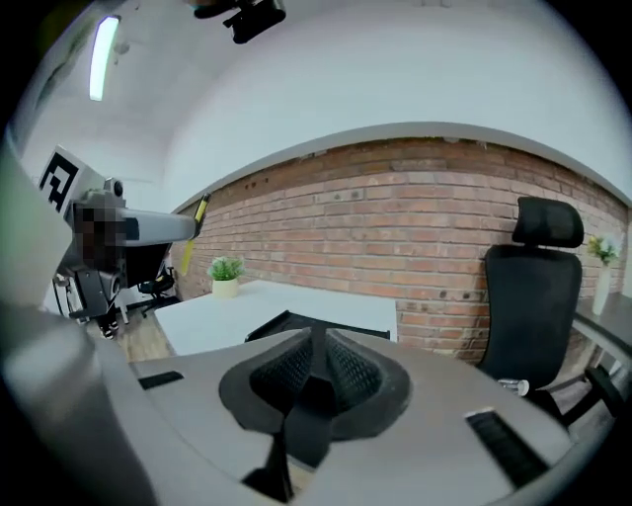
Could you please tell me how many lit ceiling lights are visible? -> There is one lit ceiling light visible.
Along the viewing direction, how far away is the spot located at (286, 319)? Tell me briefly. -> I'd say 35.0 cm.
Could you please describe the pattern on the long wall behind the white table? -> Rows of bricks
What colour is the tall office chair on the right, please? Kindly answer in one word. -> Black
